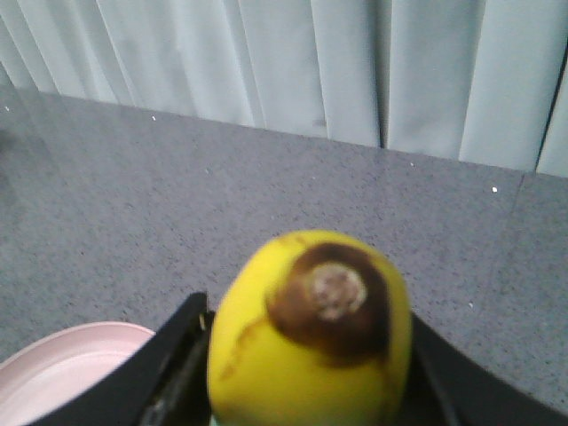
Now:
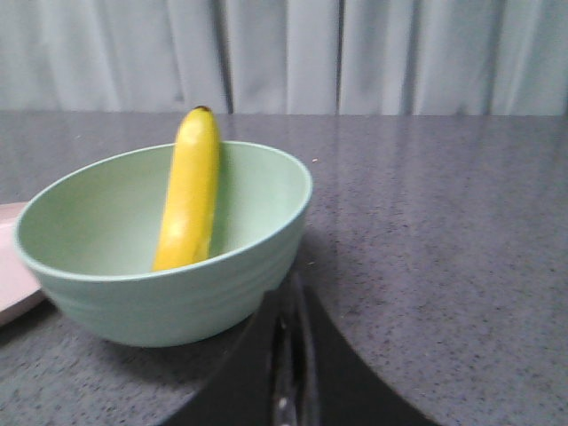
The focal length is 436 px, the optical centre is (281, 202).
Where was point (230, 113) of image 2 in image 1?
[381, 148]
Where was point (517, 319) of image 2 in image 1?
out of view
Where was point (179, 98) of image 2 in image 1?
[321, 122]
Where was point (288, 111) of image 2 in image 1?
[461, 157]
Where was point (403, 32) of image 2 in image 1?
out of view
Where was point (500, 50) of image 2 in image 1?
out of view
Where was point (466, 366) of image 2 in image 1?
out of view
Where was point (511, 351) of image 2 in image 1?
out of view
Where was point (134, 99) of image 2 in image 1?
[269, 118]
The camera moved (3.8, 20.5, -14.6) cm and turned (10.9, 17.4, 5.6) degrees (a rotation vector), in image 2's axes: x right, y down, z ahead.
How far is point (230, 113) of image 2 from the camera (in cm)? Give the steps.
Match in image 1: (381, 148)
Lens distortion: small
With the camera's turn undone = (381, 148) rotated by (-10.9, -17.4, -5.6) degrees = (245, 229)
Disparity in y = 229 - 113 = 116 px
Pixels from centre = 229 - 202 = 27 px
Depth = (focal length * move down - pixels from centre * move ahead) / disparity = (436 * 20.5 - 27 * (-14.6)) / 116 = (8938 - (-394.2)) / 116 = 9332.2 / 116 = 80.5 cm
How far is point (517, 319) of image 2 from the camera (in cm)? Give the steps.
Match in image 1: out of view, so can't triangulate
Depth by eye ≈ 31.6 cm
